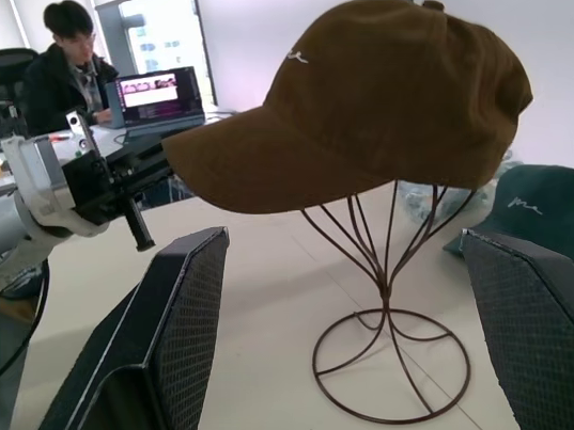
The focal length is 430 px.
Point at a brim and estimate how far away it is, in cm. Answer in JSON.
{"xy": [246, 162], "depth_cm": 27.4}
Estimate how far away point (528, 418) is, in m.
0.073
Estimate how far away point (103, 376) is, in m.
0.055
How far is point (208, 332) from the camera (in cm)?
8.3
